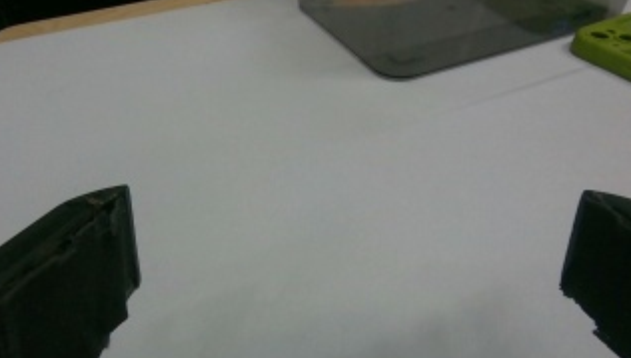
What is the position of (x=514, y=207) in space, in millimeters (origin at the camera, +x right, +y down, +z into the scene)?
(94, 13, 205)

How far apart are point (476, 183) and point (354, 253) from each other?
0.251 feet

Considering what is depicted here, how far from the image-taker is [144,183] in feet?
0.74

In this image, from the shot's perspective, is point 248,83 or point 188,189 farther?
point 248,83

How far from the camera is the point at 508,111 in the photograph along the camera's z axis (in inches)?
10.39

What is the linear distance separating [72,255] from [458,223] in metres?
0.17

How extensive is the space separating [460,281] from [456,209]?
0.04m

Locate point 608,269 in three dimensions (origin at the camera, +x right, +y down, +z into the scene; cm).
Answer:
(5.3, 1.6, 7.9)

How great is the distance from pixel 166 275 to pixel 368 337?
0.09 meters

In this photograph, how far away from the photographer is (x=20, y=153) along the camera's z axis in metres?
0.25

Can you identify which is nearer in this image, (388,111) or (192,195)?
(192,195)

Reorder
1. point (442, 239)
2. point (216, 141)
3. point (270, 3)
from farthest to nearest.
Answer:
point (270, 3) → point (216, 141) → point (442, 239)

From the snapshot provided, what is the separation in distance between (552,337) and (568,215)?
6.7 centimetres

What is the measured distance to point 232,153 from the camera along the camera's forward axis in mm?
241

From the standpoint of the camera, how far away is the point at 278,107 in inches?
10.76

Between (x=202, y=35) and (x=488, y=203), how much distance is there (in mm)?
263

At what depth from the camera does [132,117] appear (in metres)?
0.27

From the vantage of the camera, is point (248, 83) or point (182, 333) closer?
point (182, 333)

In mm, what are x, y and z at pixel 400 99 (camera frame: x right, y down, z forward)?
(54, -50, 276)

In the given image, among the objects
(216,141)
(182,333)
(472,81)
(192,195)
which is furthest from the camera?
(472,81)

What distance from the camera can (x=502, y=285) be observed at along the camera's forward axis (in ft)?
0.57

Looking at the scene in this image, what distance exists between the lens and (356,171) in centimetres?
22.7

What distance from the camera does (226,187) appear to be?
22.1 cm
